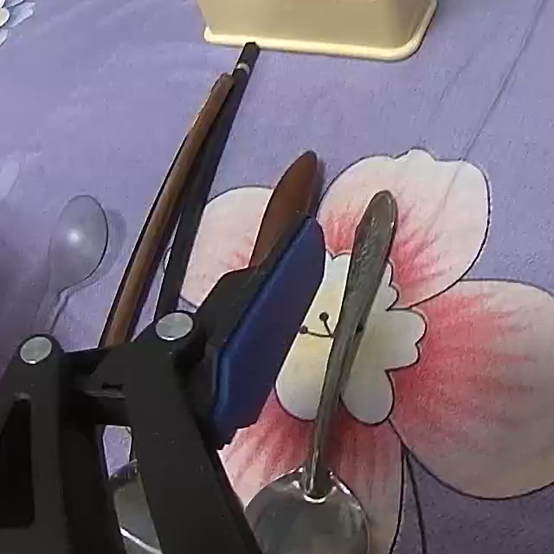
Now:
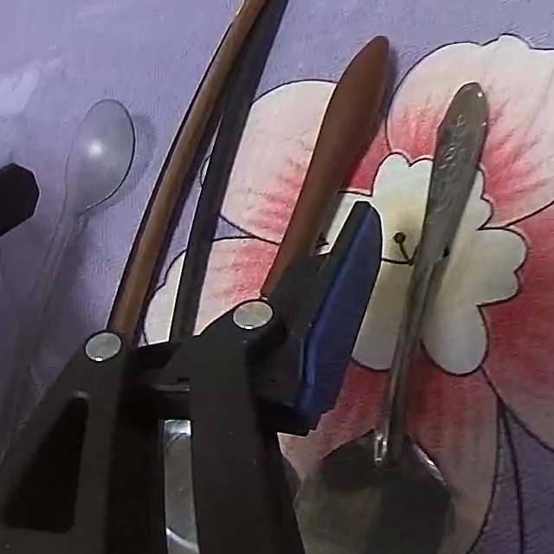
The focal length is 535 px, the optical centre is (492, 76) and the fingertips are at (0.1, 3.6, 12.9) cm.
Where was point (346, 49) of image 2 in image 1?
[282, 161]
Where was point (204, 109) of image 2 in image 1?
[166, 207]
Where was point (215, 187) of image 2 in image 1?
[175, 273]
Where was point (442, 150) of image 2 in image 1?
[358, 246]
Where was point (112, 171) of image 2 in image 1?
[88, 258]
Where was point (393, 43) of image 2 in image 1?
[321, 157]
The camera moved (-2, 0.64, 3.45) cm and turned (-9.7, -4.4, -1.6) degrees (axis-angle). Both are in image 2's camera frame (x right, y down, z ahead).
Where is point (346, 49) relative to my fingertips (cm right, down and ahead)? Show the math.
Same point in image 1: (282, 161)
Lens distortion: too large to triangulate
Depth by eye ≈ 18.8 cm
Right of the camera ≈ -5.3 cm
Down from the camera ≈ -1.0 cm
From the fingertips = (right, down, depth) − fingertips = (-5.3, -1.0, 18.8) − (0.1, 3.6, 12.9) = (-5.4, -4.6, 5.9) cm
Between the fingers? no
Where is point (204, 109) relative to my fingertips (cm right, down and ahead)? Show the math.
Same point in image 1: (166, 207)
Lens distortion: too large to triangulate
Depth by eye ≈ 16.3 cm
Right of the camera ≈ -9.8 cm
Down from the camera ≈ 1.1 cm
From the fingertips = (right, down, depth) − fingertips = (-9.8, 1.1, 16.3) − (0.1, 3.6, 12.9) = (-9.9, -2.5, 3.4) cm
Between the fingers? no
